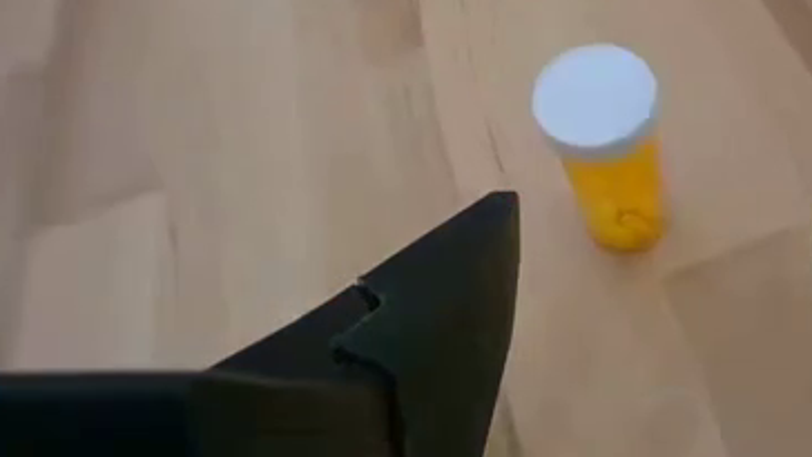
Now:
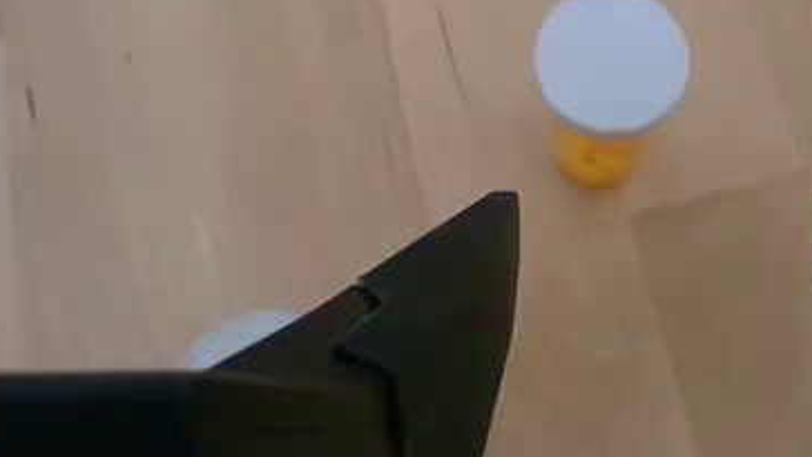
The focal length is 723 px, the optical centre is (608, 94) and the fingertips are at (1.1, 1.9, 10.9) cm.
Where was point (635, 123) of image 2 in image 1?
[620, 143]
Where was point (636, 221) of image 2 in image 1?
[668, 281]
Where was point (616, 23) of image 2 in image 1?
[601, 71]
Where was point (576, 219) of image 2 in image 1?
[613, 283]
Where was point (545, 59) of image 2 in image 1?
[544, 106]
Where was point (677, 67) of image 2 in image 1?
[646, 92]
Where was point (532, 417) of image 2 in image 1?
out of view
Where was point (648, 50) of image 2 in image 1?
[624, 82]
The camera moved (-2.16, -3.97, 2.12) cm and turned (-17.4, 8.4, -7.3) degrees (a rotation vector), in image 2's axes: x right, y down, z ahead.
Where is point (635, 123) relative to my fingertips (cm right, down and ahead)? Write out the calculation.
Match in image 1: (620, 143)
Lens distortion: small
Corrected for the turn = (620, 143) rotated by (17.4, -8.4, 7.3) degrees = (520, -86)
Parallax in y = -86 - 123 = -209 px
Pixels from centre = -86 - 94 = -180 px
Depth = (focal length * move down - pixels from centre * move ahead) / parallax = (723 * (-3.97) - (-180) * 2.12) / (-209) = (-2870.31 - (-381.6)) / (-209) = -2488.71 / (-209) = 11.9 cm
Right of the camera = (x - centre x) * depth / focal length = (635 - 608) * 11.9 / 723 = 0.4 cm
Down from the camera = (y - centre y) * depth / focal length = (123 - 94) * 11.9 / 723 = 0.5 cm
Offset = (right, down, depth) - fingertips = (0.4, 0.5, 11.9) - (1.1, 1.9, 10.9) = (-0.7, -1.4, 1.0) cm
If I closed now, would that point be between the fingertips? maybe
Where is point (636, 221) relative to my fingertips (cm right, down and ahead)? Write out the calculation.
Match in image 1: (668, 281)
Lens distortion: small
Corrected for the turn = (668, 281) rotated by (17.4, -8.4, 7.3) degrees = (551, 57)
Parallax in y = 57 - 221 = -164 px
Pixels from centre = 57 - 94 = -37 px
Depth = (focal length * move down - pixels from centre * move ahead) / parallax = (723 * (-3.97) - (-37) * 2.12) / (-164) = (-2870.31 - (-78.44)) / (-164) = -2791.87 / (-164) = 17.0 cm
Right of the camera = (x - centre x) * depth / focal length = (636 - 608) * 17.0 / 723 = 0.7 cm
Down from the camera = (y - centre y) * depth / focal length = (221 - 94) * 17.0 / 723 = 3.0 cm
Offset = (right, down, depth) - fingertips = (0.7, 3.0, 17.0) - (1.1, 1.9, 10.9) = (-0.4, 1.1, 6.1) cm
If I closed now, would that point be between the fingertips? no
